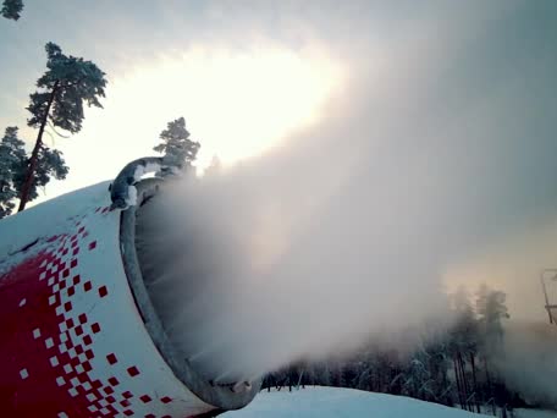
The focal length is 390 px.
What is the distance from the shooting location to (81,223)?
261 cm

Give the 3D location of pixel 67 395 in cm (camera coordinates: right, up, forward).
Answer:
(-121, -106, 214)

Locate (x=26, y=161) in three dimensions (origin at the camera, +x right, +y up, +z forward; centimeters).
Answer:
(-1493, 278, 2201)

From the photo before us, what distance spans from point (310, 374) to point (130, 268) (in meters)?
65.1

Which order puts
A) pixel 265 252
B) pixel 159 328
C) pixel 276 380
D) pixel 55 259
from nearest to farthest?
pixel 159 328 → pixel 55 259 → pixel 265 252 → pixel 276 380

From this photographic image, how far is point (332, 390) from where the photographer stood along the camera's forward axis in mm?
32548

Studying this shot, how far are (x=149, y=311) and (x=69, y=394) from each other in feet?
2.48

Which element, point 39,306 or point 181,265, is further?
point 181,265

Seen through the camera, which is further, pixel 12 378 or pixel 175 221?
pixel 175 221

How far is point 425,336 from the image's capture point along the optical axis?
230ft

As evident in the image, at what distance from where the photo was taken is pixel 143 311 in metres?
1.97

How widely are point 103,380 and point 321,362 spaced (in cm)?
6573

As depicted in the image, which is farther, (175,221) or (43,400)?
(175,221)

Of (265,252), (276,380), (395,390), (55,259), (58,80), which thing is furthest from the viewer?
(395,390)

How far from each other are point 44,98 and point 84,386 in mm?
24101

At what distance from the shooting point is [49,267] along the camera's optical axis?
2.41 metres

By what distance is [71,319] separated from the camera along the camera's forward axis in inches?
83.4

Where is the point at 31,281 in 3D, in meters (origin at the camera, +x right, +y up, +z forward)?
(-1.60, -0.47, 2.41)

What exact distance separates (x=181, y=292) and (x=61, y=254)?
822 mm

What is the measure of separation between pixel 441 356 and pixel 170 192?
8015cm

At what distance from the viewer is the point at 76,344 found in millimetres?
2087

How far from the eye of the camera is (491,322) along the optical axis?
75.9 metres

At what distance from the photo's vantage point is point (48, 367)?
216 cm
